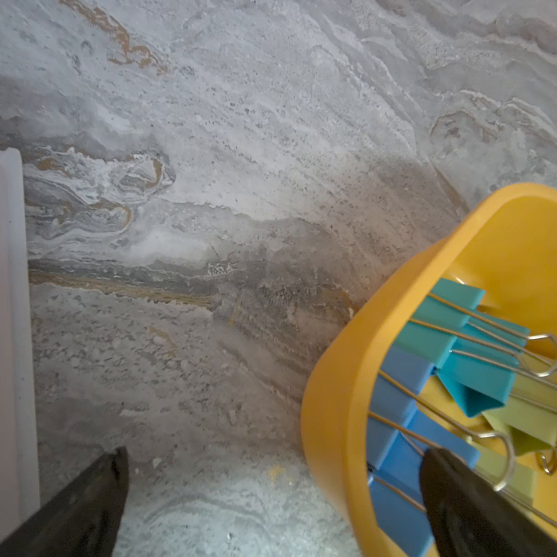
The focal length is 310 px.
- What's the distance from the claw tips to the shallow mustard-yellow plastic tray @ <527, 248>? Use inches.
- 5.5 in.
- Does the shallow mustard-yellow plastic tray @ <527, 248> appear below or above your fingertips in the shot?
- Above.
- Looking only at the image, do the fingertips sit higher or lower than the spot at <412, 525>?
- Higher.
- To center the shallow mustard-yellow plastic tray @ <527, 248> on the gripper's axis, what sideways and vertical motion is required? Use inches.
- Right by 4.5 in, then up by 1.4 in.
